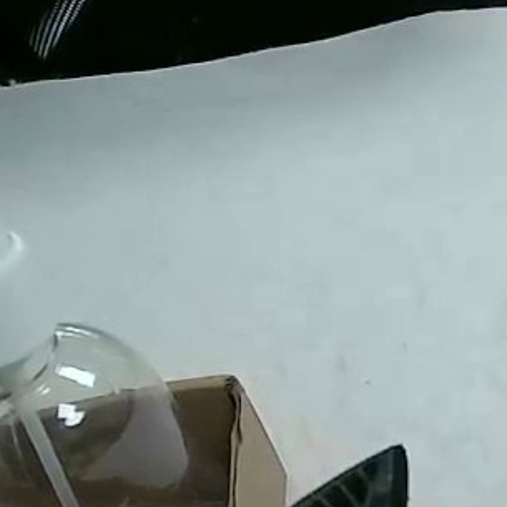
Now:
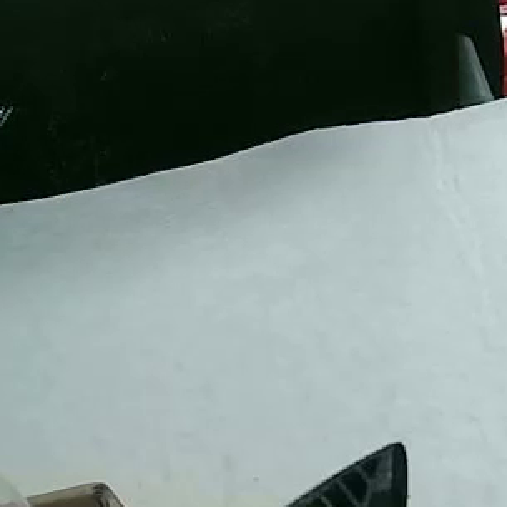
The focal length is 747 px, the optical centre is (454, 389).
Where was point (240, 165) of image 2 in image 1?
[356, 47]
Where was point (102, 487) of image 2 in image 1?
[233, 380]
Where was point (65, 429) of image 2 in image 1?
[183, 313]
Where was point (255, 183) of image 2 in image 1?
[371, 68]
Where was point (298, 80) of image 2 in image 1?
out of view
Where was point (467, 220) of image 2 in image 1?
out of view
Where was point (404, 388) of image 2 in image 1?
out of view
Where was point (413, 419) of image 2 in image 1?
out of view
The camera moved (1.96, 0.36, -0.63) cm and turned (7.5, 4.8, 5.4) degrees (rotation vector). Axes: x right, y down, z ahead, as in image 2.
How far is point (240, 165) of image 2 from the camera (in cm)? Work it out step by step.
Match in image 1: (356, 47)
Lens distortion: small
Corrected for the turn = (356, 47) rotated by (-7.5, -4.8, -5.4) degrees = (271, 168)
Parallax in x = 271 - 240 = 31 px
Pixels from centre = 271 - 454 = -183 px
Depth = (focal length * move right - pixels from centre * move ahead) / parallax = (747 * 1.96 - (-183) * (-0.63)) / 31 = (1464.12 - 115.29) / 31 = 1348.83 / 31 = 43.5 cm
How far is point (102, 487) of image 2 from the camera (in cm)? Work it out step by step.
Match in image 1: (233, 380)
Lens distortion: small
Corrected for the turn = (233, 380) rotated by (-7.5, -4.8, -5.4) degrees = (166, 504)
Parallax in x = 166 - 102 = 64 px
Pixels from centre = 166 - 454 = -288 px
Depth = (focal length * move right - pixels from centre * move ahead) / parallax = (747 * 1.96 - (-288) * (-0.63)) / 64 = (1464.12 - 181.44) / 64 = 1282.68 / 64 = 20.0 cm
